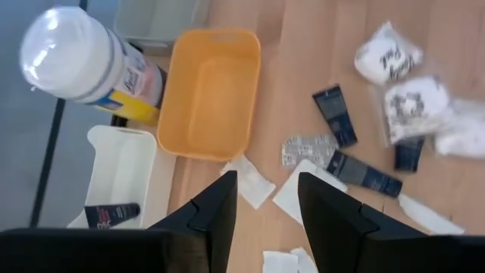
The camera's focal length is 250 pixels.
<question>Of the two upright gridlines in a rule-of-thirds overlay, which one, left or right, is closer to the dark shave-butter tube at (354, 173)?</question>
<answer>Right.</answer>
<question>Of the two ends of the x-interval covering the small dark tube at (329, 98) and the small white sachet at (256, 188), which, right or left, is set by the small white sachet at (256, 188)?</question>
<answer>Left.</answer>
<question>Looking at a transparency of this image from its reverse side, is the dark shave-butter tube at (354, 173) to the right or left?</question>
<answer>Left.</answer>
<question>If a scanner bar swept this photo starting at its right side, which would it pass over sooner, the small white sachet at (256, 188) or the small dark tube at (329, 98)?</question>
<answer>The small dark tube.</answer>
